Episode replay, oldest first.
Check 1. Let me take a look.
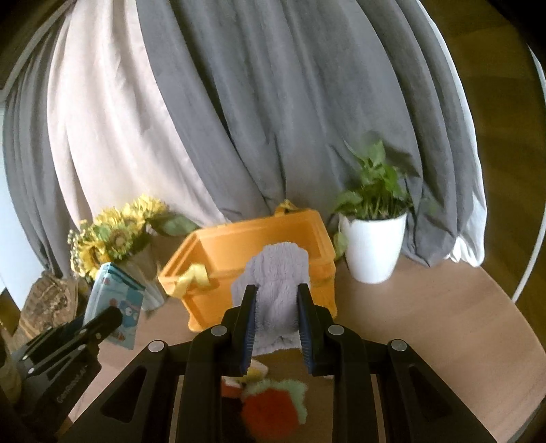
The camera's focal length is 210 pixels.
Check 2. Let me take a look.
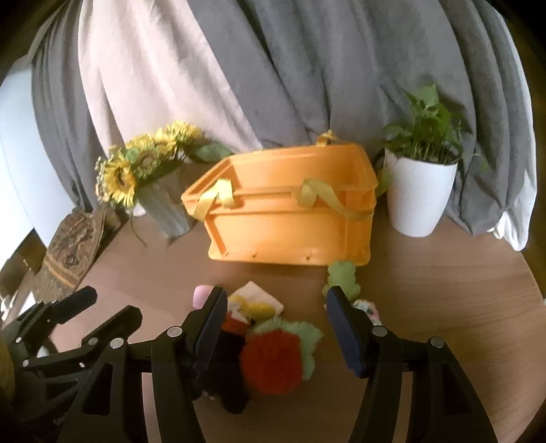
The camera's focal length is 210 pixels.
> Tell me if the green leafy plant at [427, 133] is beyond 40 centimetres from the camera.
No
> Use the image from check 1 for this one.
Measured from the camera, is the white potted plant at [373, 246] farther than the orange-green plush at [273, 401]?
Yes
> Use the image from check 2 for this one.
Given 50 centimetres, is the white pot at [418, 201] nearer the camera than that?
Yes
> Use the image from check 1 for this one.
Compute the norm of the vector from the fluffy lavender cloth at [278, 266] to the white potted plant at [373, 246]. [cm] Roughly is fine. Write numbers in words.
Twenty-eight centimetres
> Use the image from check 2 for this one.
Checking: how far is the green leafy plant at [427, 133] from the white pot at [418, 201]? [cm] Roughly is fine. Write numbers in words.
Eleven centimetres
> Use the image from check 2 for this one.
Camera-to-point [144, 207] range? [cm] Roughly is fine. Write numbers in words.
Forty-two centimetres
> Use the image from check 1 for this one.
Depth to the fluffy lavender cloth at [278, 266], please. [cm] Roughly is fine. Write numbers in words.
Thirteen centimetres
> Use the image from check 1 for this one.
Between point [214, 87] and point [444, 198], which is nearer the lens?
Point [444, 198]
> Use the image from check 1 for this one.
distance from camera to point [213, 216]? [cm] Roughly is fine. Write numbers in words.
Fifty-five centimetres
